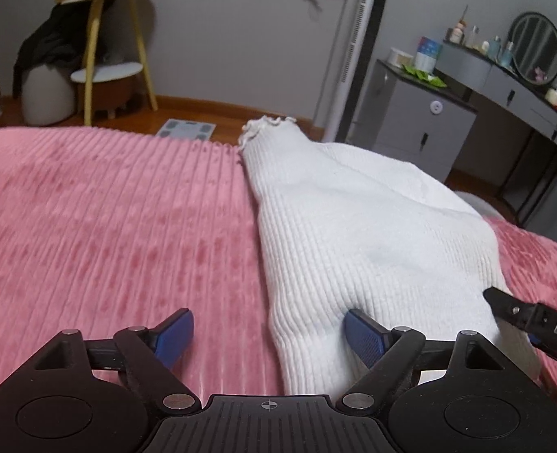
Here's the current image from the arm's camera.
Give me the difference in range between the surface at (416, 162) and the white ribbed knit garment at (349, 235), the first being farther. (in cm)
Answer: 103.2
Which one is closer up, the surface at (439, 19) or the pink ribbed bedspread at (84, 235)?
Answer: pink ribbed bedspread at (84, 235)
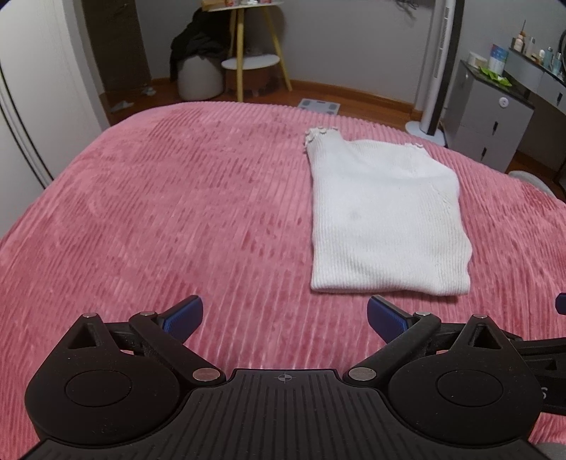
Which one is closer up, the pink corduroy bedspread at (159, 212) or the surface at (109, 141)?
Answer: pink corduroy bedspread at (159, 212)
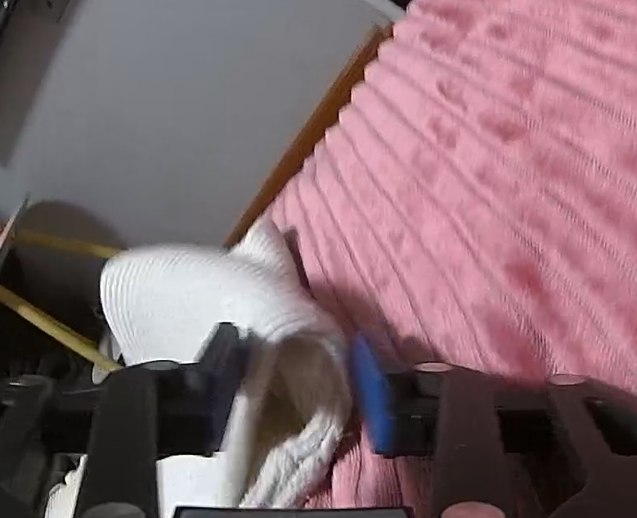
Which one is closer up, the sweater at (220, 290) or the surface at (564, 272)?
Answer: surface at (564, 272)
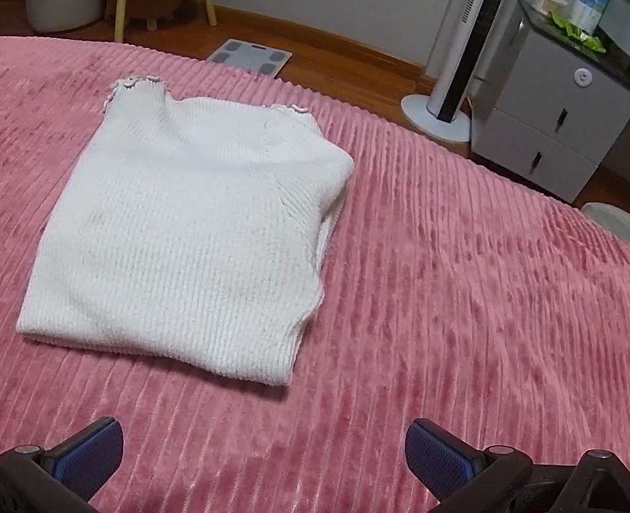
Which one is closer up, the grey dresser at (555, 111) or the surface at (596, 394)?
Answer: surface at (596, 394)
